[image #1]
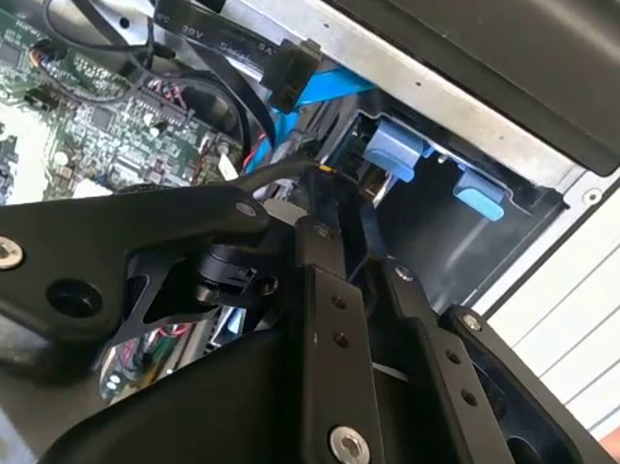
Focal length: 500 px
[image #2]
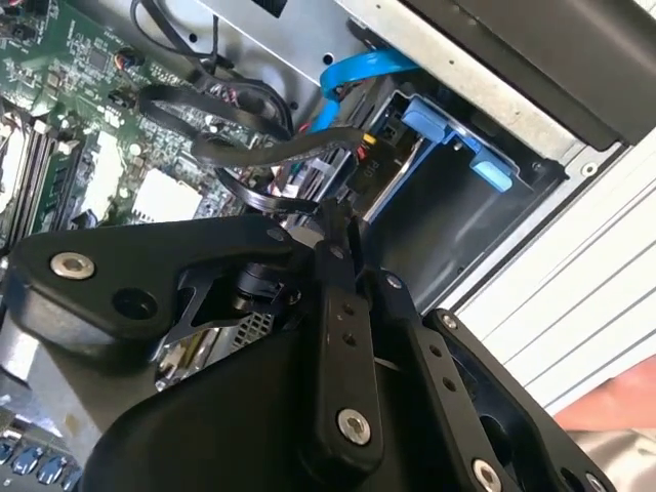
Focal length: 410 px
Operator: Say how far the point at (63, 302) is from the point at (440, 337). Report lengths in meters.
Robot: 0.084 m.
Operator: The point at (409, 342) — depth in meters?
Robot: 0.099 m.
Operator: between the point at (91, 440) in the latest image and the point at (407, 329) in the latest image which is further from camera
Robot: The point at (407, 329) in the latest image.
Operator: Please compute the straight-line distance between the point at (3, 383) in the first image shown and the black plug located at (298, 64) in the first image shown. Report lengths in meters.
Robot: 0.079 m.
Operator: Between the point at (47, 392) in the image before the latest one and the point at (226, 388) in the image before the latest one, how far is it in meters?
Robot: 0.025 m.
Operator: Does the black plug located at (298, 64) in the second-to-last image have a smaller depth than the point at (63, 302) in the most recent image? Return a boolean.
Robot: False
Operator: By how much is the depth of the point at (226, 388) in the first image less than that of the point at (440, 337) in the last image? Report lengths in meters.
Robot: 0.028 m.
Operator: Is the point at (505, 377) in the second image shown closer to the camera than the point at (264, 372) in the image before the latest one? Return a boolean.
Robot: False
